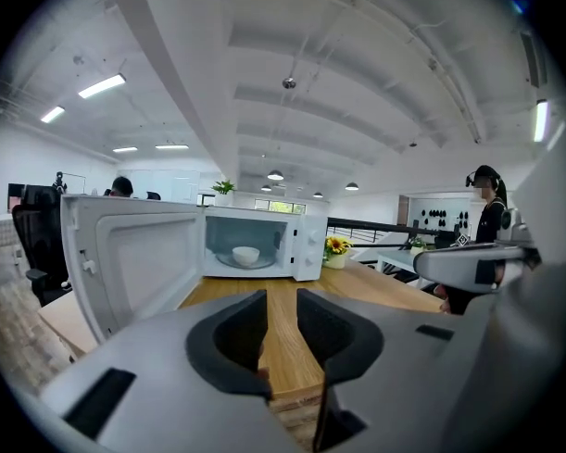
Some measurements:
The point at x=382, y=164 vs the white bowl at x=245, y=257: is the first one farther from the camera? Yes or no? Yes
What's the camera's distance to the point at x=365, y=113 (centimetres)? Around 255.9 centimetres.
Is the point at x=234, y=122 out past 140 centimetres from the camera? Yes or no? Yes
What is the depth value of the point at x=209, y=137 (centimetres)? The depth is 196.3 centimetres.
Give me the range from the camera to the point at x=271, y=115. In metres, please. It's about 3.085 metres away.
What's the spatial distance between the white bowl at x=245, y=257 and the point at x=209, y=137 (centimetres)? approx 246.2 centimetres
